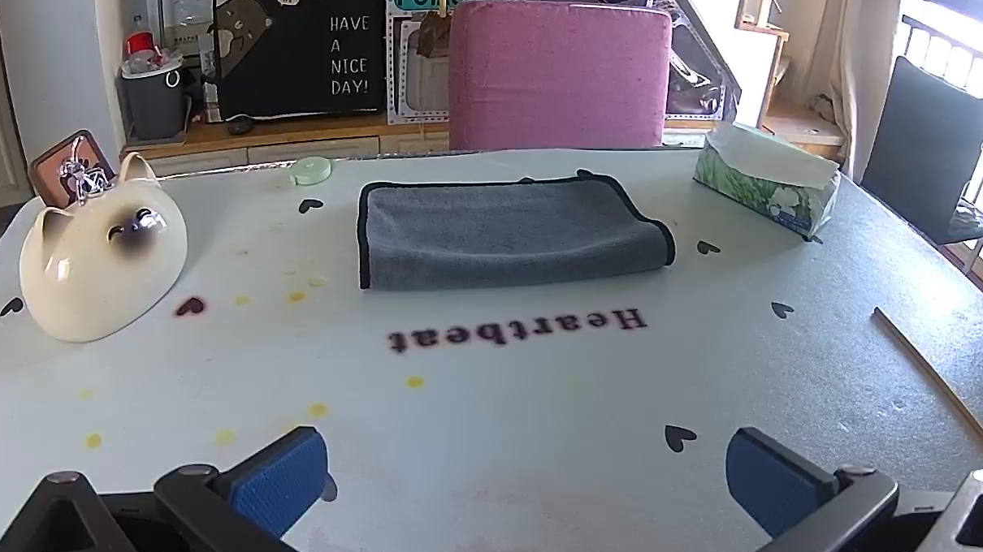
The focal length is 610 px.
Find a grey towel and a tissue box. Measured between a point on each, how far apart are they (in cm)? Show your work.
Grey towel: at (530, 232), depth ≈ 60.0 cm
Tissue box: at (751, 166), depth ≈ 67.9 cm
Difference in the image plane ≈ 28.0 cm
Depth difference = 67.9 - 60.0 = 7.9 cm
Distance = sqrt(difference in the image plane^2 + depth difference^2) = sqrt(28.0^2 + 7.9^2) = 29.1 cm
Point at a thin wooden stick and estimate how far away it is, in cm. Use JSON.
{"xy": [923, 364], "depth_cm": 49.8}
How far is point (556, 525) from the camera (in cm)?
35.4
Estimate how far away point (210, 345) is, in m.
0.445
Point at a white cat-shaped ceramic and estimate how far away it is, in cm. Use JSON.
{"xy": [97, 261], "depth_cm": 40.5}
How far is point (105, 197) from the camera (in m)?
0.422
